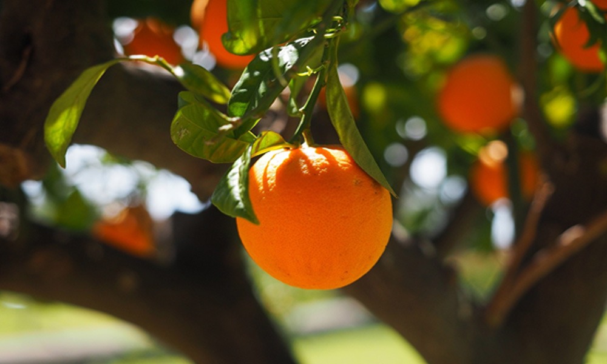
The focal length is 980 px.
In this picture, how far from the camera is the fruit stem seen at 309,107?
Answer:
18.3 inches
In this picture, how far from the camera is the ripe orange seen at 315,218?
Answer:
17.9 inches
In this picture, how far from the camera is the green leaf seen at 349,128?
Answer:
18.1 inches
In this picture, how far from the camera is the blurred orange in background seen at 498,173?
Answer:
40.3 inches
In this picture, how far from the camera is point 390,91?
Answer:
38.2 inches
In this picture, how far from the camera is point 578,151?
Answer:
36.9 inches
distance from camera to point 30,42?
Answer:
23.9 inches
